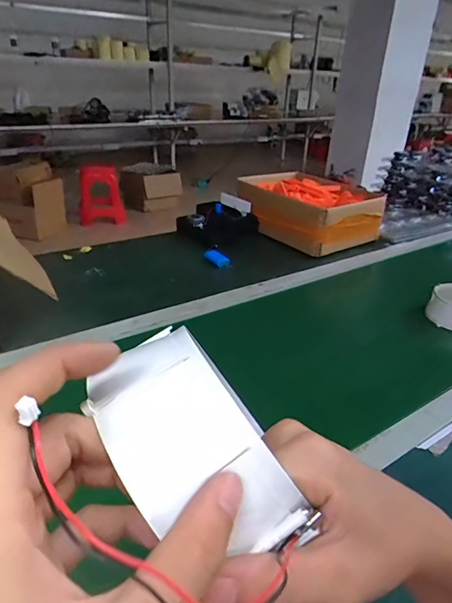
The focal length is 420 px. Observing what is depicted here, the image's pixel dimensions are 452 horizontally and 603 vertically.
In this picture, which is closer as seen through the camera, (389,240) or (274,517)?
(274,517)

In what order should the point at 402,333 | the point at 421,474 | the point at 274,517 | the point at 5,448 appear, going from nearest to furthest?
the point at 5,448 < the point at 274,517 < the point at 421,474 < the point at 402,333

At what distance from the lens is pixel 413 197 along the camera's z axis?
4.764 feet

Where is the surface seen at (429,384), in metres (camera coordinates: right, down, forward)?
(0.404, 0.164, 0.836)

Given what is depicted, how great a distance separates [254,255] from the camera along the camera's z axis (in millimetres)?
1135

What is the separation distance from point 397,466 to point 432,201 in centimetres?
113.9

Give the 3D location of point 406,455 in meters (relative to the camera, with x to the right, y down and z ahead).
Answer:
(0.228, 0.194, 0.533)

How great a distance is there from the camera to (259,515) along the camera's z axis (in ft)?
0.538

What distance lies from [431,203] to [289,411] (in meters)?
0.895

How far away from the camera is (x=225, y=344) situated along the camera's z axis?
1.009m

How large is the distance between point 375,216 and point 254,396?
55.8 centimetres

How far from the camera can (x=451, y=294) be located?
2.723ft

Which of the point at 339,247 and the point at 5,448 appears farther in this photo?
the point at 339,247

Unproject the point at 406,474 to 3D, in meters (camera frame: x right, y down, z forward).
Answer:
(0.221, 0.213, 0.517)

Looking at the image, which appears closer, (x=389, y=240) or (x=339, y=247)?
(x=339, y=247)

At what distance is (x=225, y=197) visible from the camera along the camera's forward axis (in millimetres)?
1281

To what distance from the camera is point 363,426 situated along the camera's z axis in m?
0.934

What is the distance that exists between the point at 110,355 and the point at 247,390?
902 mm

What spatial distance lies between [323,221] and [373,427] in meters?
0.488

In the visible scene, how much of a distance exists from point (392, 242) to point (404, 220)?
0.133 metres

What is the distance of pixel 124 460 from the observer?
157 mm

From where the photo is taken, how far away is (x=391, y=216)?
1309 millimetres

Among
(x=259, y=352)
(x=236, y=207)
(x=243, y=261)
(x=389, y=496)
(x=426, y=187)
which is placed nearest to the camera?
(x=389, y=496)
